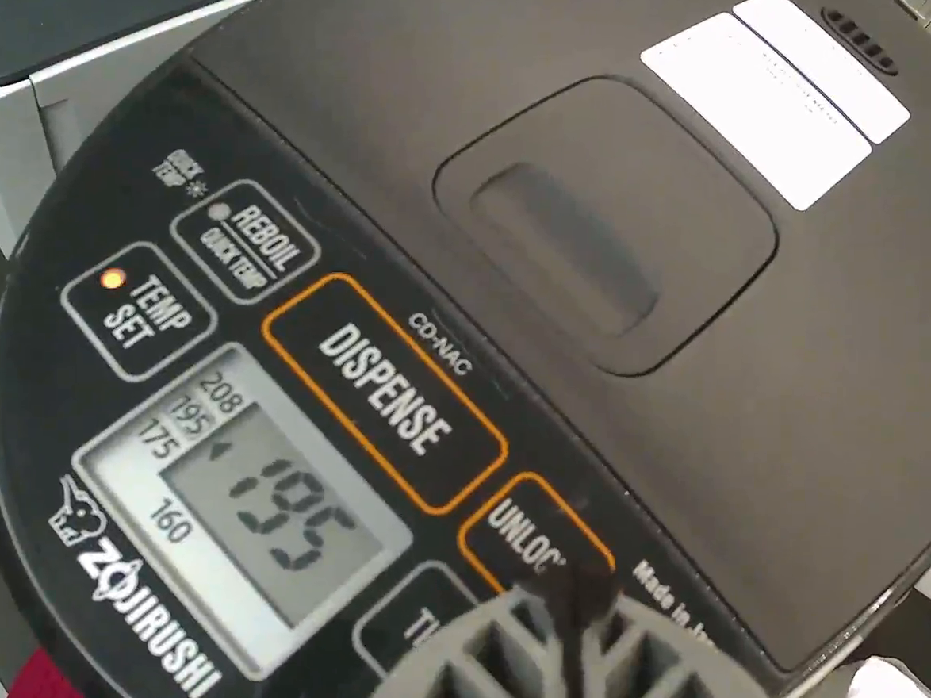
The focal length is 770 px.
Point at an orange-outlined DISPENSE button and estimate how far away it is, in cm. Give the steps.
Pixel: (361, 364)
Edges: (297, 295), (477, 486)
Span in pixels = √((477 - 297)² + (486 - 295)²) = 262 px
Actual span ≈ 4.4 cm
Depth = focal length × actual span / span in pixels = 770 × 4.4 / 262 = 12.9 cm
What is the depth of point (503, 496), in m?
0.124
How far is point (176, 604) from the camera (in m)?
0.106
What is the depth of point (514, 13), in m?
0.172
